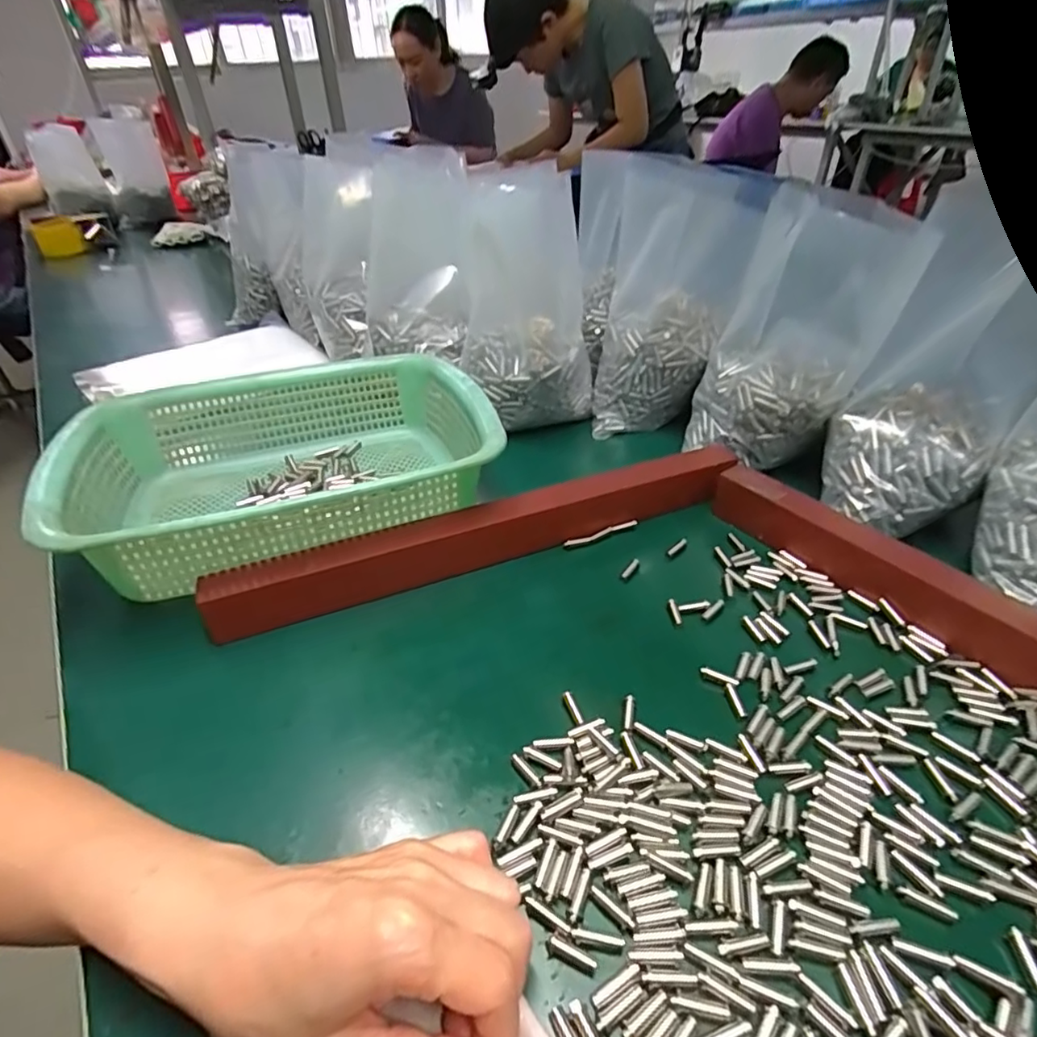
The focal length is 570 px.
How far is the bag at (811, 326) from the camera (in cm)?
46.2
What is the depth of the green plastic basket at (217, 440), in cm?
45.4
